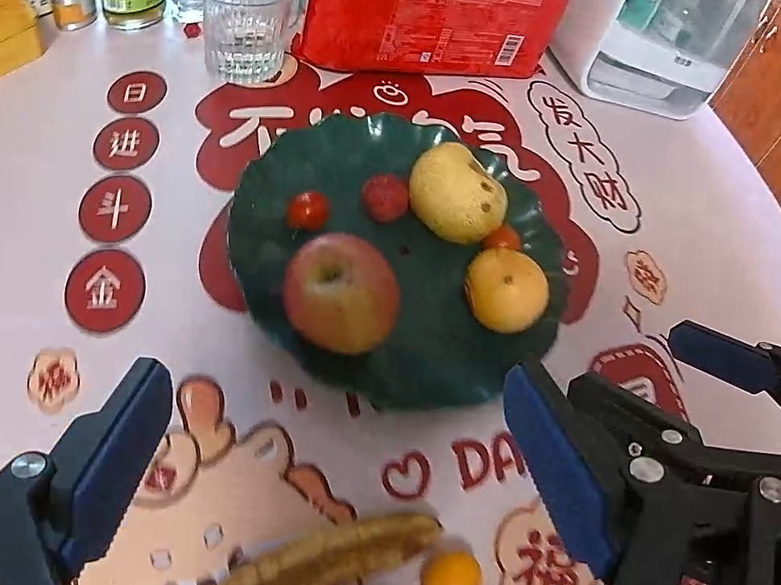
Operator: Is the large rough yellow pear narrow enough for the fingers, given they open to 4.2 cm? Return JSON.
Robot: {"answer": false}
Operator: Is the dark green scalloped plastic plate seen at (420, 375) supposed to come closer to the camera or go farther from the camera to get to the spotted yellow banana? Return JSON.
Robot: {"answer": "closer"}
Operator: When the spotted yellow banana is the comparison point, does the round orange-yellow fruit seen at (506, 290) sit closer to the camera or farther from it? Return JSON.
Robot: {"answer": "farther"}
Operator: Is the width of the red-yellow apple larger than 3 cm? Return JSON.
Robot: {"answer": true}
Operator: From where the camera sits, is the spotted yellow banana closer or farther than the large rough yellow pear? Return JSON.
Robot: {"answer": "closer"}
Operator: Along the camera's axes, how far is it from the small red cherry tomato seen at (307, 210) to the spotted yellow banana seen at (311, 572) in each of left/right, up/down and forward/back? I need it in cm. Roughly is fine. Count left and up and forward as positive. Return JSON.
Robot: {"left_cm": -1, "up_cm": -17, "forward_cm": -14}
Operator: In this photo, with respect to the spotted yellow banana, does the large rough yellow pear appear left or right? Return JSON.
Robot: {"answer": "right"}
